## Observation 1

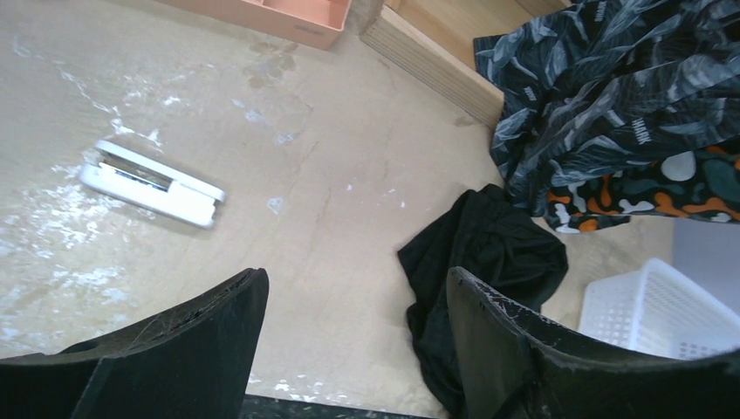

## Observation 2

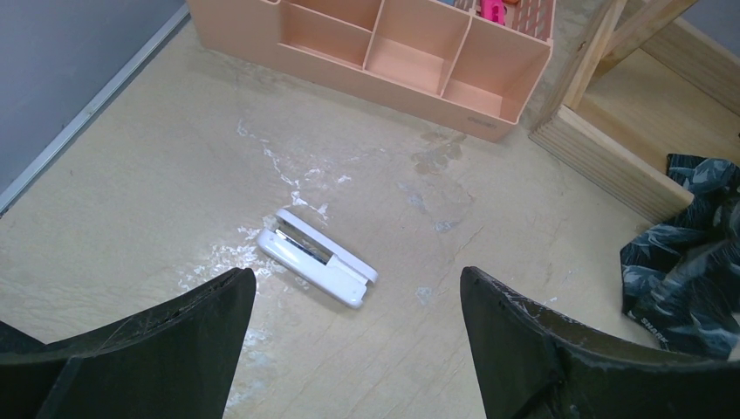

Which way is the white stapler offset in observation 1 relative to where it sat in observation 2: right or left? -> left
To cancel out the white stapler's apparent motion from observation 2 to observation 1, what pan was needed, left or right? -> left
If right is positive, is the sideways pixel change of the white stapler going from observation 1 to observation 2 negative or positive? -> positive
